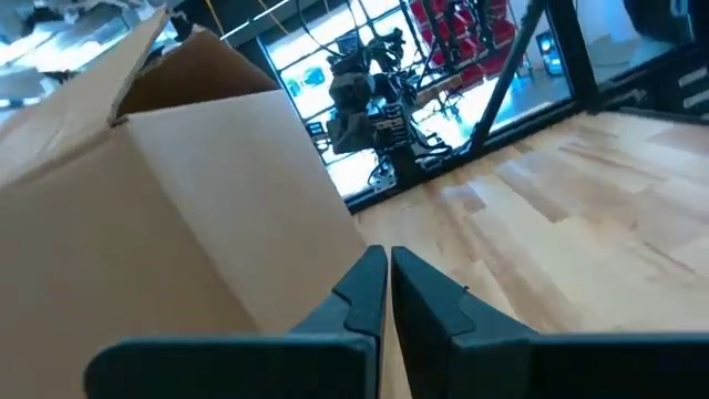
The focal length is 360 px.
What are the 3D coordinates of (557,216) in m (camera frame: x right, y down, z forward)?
(0.213, 0.015, 0.378)

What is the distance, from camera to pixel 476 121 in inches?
28.09

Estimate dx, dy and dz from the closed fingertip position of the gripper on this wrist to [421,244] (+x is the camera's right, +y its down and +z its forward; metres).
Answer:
(0.072, 0.034, 0.348)

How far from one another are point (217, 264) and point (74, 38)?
3.554 meters

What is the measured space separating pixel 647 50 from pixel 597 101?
0.552 feet

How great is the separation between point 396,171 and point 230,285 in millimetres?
561

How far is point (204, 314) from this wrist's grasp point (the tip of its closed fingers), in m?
0.106

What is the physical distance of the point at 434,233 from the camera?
465mm

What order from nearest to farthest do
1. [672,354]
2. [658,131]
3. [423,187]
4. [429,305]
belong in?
[672,354] → [429,305] → [658,131] → [423,187]

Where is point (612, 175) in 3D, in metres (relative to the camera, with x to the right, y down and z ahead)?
(0.285, -0.030, 0.398)

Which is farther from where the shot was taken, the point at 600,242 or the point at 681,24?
the point at 681,24

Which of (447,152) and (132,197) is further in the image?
(447,152)

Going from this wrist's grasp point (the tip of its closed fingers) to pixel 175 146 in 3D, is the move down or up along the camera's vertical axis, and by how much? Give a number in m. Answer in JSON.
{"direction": "up", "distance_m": 0.045}

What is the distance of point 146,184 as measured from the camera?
149 mm

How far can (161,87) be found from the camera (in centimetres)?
28.8

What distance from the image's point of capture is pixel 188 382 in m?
0.035

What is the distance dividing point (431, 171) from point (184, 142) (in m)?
0.537

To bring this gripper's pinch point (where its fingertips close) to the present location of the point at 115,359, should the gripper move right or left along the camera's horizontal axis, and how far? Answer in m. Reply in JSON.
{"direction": "left", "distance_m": 0.033}

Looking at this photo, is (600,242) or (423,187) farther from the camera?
(423,187)

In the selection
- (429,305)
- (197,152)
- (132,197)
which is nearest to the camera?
(429,305)

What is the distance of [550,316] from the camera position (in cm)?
27.8

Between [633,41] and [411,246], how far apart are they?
0.627 m

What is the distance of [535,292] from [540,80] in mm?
590

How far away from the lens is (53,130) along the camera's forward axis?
0.168 metres

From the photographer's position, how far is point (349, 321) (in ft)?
0.204

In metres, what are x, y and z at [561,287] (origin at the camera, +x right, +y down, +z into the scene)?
(0.170, 0.071, 0.297)

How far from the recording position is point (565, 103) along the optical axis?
0.641 metres
